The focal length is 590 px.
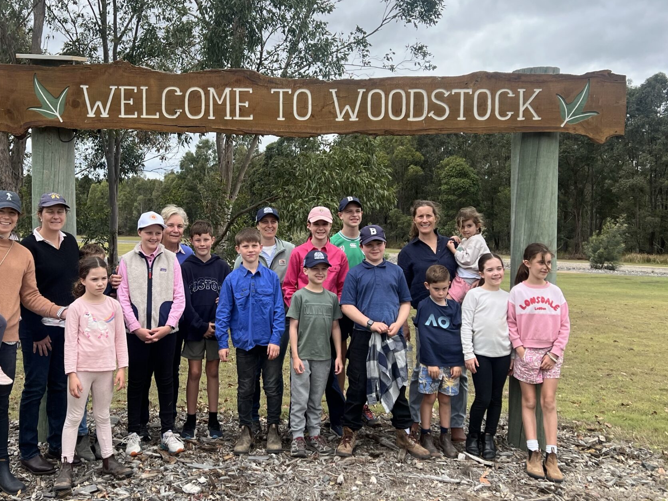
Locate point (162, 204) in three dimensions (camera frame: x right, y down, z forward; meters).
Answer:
(-6.91, -1.87, 23.30)

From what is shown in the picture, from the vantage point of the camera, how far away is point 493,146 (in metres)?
56.2

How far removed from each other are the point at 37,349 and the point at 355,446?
2629 mm

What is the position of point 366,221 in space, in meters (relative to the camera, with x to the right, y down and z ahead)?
(2.37, -2.23, 45.50)

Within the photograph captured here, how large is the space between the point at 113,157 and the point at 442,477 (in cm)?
1363

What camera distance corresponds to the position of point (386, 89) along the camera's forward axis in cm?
494

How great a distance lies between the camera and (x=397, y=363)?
4.79 meters

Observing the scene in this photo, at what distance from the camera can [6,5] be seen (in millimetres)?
11536

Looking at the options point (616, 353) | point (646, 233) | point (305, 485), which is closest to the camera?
point (305, 485)

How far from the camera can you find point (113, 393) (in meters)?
4.48

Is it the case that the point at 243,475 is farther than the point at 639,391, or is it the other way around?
the point at 639,391

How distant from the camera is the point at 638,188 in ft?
164

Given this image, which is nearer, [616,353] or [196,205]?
[616,353]

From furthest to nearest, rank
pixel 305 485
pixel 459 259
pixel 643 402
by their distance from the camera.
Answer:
pixel 643 402 > pixel 459 259 > pixel 305 485

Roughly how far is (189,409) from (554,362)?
2.91m

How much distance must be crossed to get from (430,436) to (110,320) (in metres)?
2.70

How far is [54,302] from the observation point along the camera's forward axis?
4.21m

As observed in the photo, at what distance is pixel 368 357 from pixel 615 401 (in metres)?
4.22

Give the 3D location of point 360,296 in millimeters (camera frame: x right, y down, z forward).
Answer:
(198, 360, 4818)

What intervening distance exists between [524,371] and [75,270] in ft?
11.4

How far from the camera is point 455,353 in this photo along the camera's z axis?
481 centimetres

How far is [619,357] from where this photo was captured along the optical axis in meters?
10.5

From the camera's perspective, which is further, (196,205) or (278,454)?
(196,205)
